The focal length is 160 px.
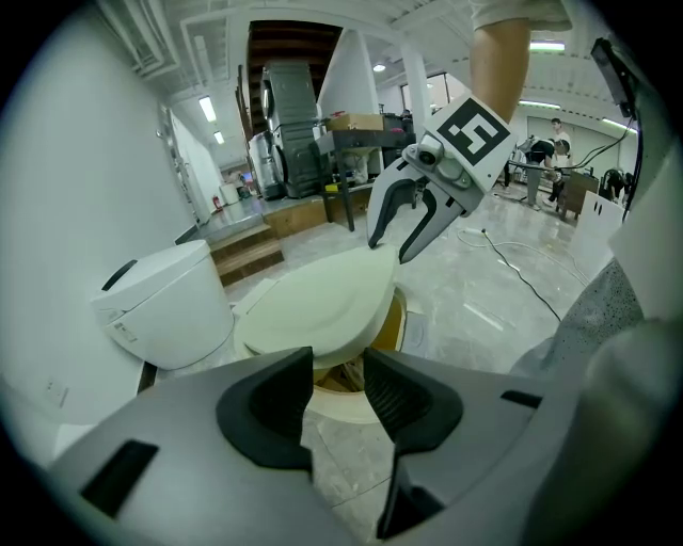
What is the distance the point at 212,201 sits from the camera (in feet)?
10.538

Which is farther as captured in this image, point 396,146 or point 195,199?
point 195,199

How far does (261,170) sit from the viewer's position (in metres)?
2.186

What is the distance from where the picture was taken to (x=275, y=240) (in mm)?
1407

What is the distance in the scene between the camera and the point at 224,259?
127.6cm

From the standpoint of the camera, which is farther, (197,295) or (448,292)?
(448,292)

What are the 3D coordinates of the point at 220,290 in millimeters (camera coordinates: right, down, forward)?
(-581, 96, 677)

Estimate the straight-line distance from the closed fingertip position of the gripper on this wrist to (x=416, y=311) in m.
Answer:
0.133

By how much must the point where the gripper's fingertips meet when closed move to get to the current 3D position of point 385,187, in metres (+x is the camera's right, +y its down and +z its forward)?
(0.049, -0.159, 0.076)

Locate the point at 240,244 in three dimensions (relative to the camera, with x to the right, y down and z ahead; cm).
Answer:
(-91.3, -24.0, 134.0)

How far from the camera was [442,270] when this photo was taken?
2.851ft

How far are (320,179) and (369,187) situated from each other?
1.841ft

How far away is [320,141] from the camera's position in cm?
119.3

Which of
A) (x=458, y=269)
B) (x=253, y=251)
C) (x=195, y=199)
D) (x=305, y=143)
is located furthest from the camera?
(x=195, y=199)

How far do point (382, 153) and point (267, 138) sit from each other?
171.1 cm

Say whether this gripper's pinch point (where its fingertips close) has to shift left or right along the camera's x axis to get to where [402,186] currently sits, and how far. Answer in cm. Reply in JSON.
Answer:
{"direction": "right", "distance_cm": 7.1}

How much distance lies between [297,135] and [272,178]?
0.987 m

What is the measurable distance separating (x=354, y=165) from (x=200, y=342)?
211.3 centimetres

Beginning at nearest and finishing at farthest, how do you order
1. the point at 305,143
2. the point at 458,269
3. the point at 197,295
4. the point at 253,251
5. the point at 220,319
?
the point at 197,295, the point at 220,319, the point at 458,269, the point at 253,251, the point at 305,143

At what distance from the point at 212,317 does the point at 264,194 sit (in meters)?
2.447

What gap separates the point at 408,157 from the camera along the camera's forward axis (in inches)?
6.36

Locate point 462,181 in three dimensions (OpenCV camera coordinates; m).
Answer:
(0.132, -0.096, 0.137)

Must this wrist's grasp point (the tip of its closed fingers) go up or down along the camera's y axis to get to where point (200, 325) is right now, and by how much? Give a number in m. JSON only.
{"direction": "down", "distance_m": 0.192}

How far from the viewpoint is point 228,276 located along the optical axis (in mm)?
1092

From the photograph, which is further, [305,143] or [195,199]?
[195,199]

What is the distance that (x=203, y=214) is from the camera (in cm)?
217.6

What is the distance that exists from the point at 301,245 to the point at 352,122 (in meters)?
1.554
